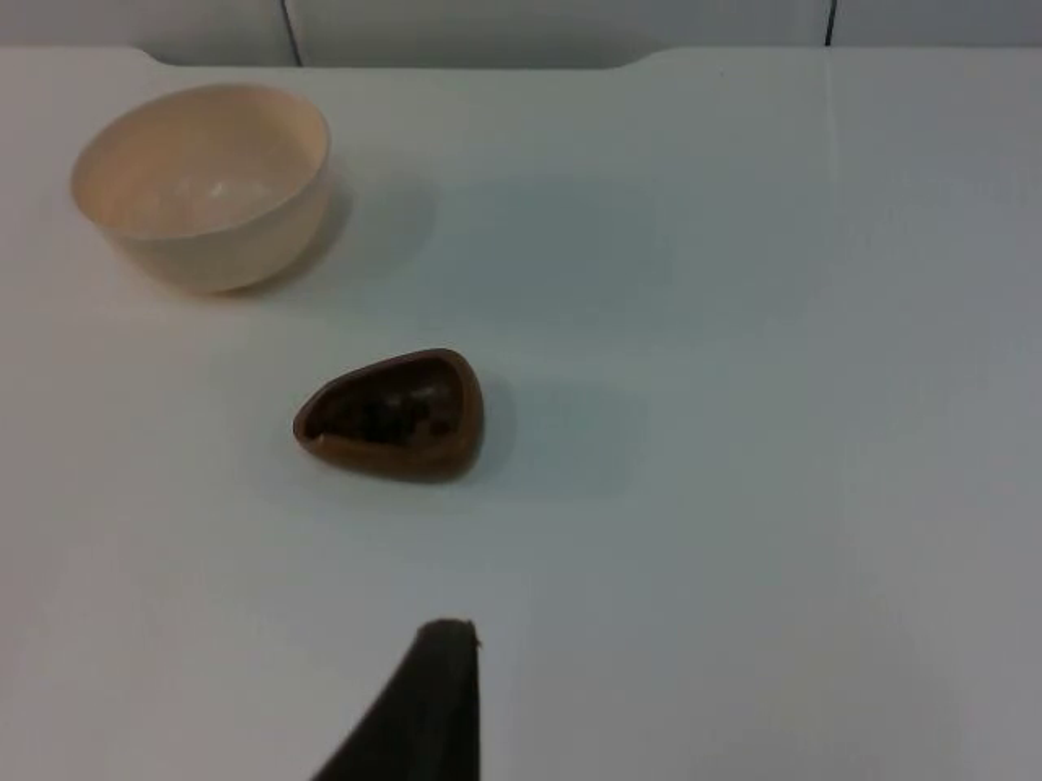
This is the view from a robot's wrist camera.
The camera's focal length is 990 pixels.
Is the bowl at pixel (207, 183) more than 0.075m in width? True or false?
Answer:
True
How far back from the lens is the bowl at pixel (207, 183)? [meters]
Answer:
Estimated at 0.627m.
